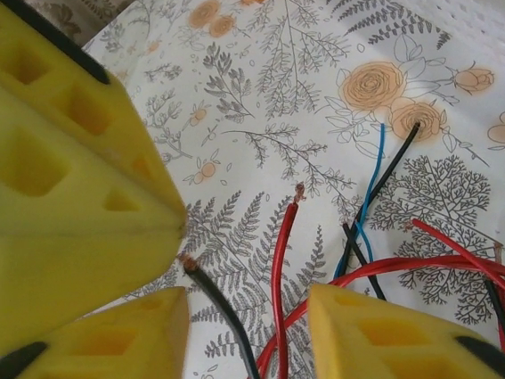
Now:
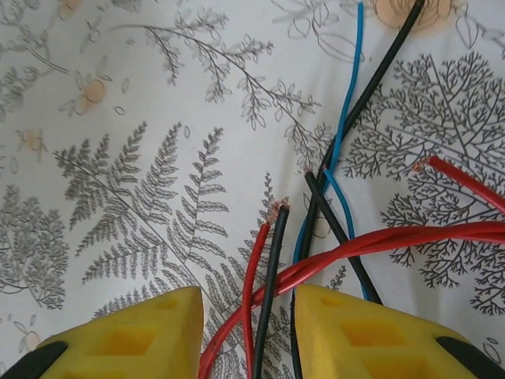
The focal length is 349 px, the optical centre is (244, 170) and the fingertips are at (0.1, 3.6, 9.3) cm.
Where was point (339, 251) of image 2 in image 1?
[359, 271]
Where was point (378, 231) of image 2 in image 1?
[388, 259]
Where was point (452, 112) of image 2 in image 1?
[440, 191]
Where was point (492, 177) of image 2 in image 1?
[467, 232]
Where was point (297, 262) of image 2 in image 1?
[331, 281]
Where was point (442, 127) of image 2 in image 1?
[434, 200]
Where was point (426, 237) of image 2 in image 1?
[419, 264]
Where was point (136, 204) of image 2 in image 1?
[229, 243]
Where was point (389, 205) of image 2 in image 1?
[399, 248]
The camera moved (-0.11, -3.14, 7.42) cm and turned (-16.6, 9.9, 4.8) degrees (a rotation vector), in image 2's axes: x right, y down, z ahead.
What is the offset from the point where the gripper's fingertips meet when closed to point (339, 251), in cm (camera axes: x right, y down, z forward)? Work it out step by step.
Match in image 1: (359, 271)
Lens distortion: small
With the camera's turn undone = (359, 271) rotated by (16.6, -9.9, -4.8) degrees = (295, 158)
Disparity in y = 158 - 251 = -93 px
Pixels from centre = 158 - 170 = -12 px
Depth = (focal length * move down - pixels from centre * move ahead) / disparity = (349 * (-3.14) - (-12) * 7.42) / (-93) = (-1095.86 - (-89.04)) / (-93) = -1006.82 / (-93) = 10.8 cm
Right of the camera = (x - centre x) * depth / focal length = (339 - 244) * 10.8 / 349 = 2.9 cm
Down from the camera = (y - centre y) * depth / focal length = (251 - 170) * 10.8 / 349 = 2.5 cm
From the fingertips = (right, down, depth) - fingertips = (2.9, 2.5, 10.8) - (0.1, 3.6, 9.3) = (2.8, -1.1, 1.5) cm
Would the fingertips close on that exact spot? no
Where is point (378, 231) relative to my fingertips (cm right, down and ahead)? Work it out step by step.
Match in image 1: (388, 259)
Lens distortion: small
With the camera's turn undone = (388, 259) rotated by (16.6, -9.9, -4.8) degrees = (321, 145)
Disparity in y = 145 - 231 = -86 px
Pixels from centre = 145 - 170 = -25 px
Depth = (focal length * move down - pixels from centre * move ahead) / disparity = (349 * (-3.14) - (-25) * 7.42) / (-86) = (-1095.86 - (-185.5)) / (-86) = -910.36 / (-86) = 10.6 cm
Right of the camera = (x - centre x) * depth / focal length = (378 - 244) * 10.6 / 349 = 4.1 cm
Down from the camera = (y - centre y) * depth / focal length = (231 - 170) * 10.6 / 349 = 1.9 cm
From the fingertips = (right, down, depth) - fingertips = (4.1, 1.9, 10.6) - (0.1, 3.6, 9.3) = (4.0, -1.7, 1.3) cm
Would the fingertips close on that exact spot? no
